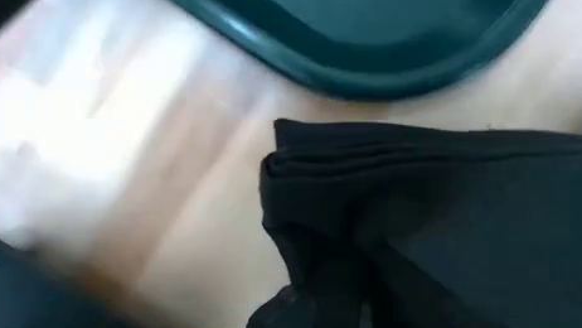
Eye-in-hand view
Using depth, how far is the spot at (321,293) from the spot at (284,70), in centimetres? About 9.8 centimetres.
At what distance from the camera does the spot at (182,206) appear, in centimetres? About 17.9 centimetres.
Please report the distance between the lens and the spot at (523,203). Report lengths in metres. About 0.144 metres.
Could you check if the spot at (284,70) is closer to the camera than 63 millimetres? No.
